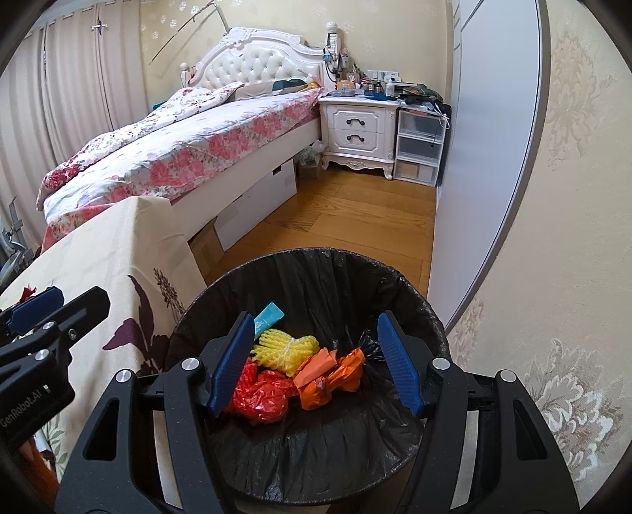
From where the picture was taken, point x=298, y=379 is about 0.8 ft away.
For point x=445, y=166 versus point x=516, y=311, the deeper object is point x=445, y=166.
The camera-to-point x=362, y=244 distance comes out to 3.7 ft.
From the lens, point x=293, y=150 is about 4.4 ft away.
